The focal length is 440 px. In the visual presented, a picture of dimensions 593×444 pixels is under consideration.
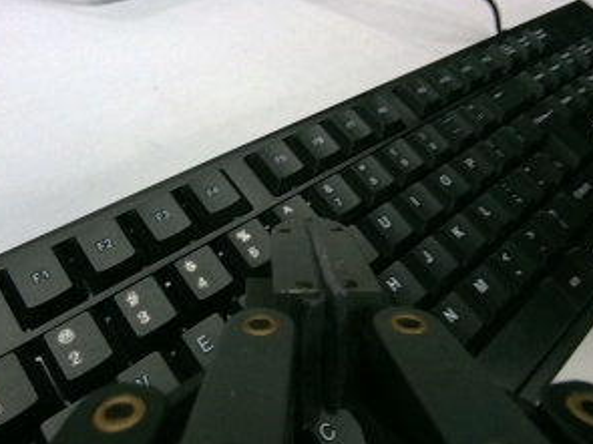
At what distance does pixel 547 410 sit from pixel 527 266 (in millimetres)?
123

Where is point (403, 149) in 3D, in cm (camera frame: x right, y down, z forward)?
(4.2, -2.9, 17.8)

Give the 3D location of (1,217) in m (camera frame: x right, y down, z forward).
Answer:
(-0.100, -0.001, 0.141)

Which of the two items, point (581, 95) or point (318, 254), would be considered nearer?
point (318, 254)

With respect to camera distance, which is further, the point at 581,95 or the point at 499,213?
the point at 581,95

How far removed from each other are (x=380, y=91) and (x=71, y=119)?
13.2cm

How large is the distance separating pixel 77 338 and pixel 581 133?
0.804 feet

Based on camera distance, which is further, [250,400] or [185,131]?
[185,131]

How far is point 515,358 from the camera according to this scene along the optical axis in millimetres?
145

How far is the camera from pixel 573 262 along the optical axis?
0.174m

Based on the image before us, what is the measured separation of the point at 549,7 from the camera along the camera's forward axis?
339 mm

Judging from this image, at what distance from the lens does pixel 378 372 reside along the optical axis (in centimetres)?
6.9

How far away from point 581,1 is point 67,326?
1.226 feet

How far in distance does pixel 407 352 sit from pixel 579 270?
0.143m

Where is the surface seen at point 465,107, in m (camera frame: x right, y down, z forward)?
(0.078, -0.053, 0.207)

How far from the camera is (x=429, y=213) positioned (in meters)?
0.165

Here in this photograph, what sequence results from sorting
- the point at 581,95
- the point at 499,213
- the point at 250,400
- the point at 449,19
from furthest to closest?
the point at 449,19 > the point at 581,95 > the point at 499,213 > the point at 250,400

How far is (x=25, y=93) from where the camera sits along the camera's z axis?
0.170 meters

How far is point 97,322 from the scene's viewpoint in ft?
0.366

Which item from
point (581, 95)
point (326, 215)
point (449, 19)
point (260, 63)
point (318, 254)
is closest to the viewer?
point (318, 254)

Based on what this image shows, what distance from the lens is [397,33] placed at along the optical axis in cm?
26.5

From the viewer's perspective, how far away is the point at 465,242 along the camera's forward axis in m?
0.162

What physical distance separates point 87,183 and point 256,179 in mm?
63
